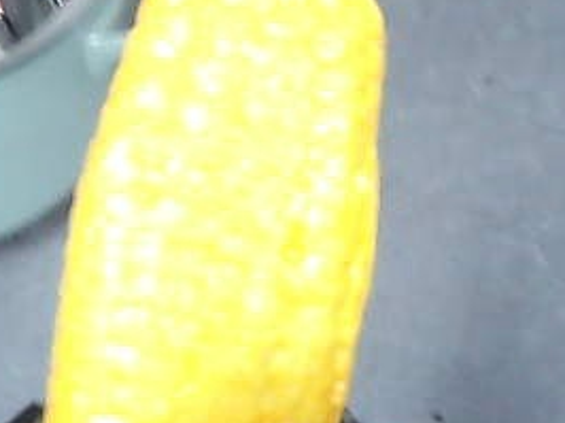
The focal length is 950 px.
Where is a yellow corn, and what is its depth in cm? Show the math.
Position in the image: (217, 290)
Endpoints: (59, 305), (355, 350)
Size in pixels = sqrt((355 - 59)^2 + (350 - 305)^2) = 299 px
Actual size ≈ 3.3 cm
Distance = focal length * actual size / size in pixels = 950 * 3.3 / 299 = 10.5 cm
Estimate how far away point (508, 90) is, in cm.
61.9
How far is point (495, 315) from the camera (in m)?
0.522
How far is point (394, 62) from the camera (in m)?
0.625
